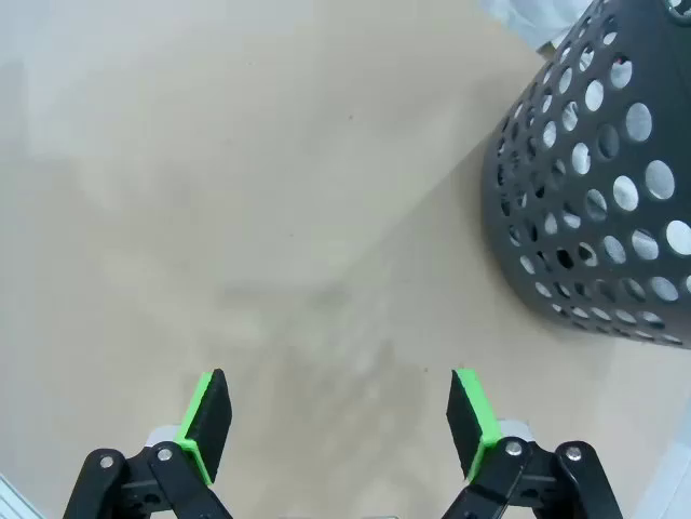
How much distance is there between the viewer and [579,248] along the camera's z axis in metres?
0.173

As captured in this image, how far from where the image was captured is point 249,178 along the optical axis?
248 mm

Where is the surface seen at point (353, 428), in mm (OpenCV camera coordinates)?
(5, 102, 242)

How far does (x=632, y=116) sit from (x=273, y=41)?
254 millimetres

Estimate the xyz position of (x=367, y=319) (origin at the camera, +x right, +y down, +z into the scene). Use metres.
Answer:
(0.014, 0.031, 0.252)

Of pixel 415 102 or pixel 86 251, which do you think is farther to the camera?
pixel 415 102

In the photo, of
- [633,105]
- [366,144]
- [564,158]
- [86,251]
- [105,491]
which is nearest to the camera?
[105,491]

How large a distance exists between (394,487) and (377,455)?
29 millimetres

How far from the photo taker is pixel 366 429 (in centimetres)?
24.3

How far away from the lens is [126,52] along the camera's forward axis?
0.792ft

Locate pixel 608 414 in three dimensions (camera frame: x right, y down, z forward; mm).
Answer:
(241, 131, 285)

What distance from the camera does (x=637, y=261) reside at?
0.136m

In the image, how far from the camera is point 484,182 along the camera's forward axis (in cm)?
26.6

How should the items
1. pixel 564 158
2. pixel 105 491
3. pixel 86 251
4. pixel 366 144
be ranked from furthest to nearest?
1. pixel 366 144
2. pixel 86 251
3. pixel 564 158
4. pixel 105 491

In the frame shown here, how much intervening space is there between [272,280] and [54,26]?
0.317 m

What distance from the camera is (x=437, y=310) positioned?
26.2cm

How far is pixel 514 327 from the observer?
0.894 feet

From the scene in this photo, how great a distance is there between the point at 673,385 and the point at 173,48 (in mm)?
582

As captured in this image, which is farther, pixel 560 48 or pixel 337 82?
pixel 337 82

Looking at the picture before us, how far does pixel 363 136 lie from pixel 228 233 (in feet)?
0.379

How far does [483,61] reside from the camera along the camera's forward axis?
0.299 m

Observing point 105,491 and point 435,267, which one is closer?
point 105,491

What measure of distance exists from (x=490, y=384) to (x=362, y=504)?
12.5cm
